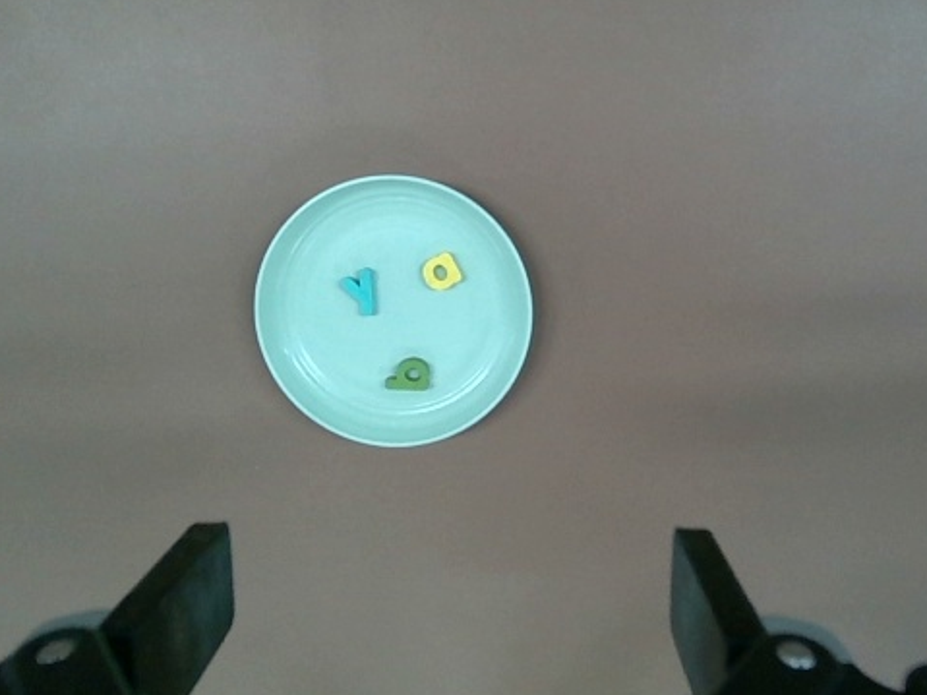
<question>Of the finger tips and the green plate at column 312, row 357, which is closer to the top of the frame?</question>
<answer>the green plate at column 312, row 357</answer>
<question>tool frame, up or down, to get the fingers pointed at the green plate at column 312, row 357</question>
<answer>down</answer>
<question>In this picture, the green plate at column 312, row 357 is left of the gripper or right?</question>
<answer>left</answer>
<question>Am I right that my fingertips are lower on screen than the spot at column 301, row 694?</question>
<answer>no</answer>
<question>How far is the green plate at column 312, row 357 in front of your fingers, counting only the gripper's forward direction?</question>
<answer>about 393 millimetres</answer>
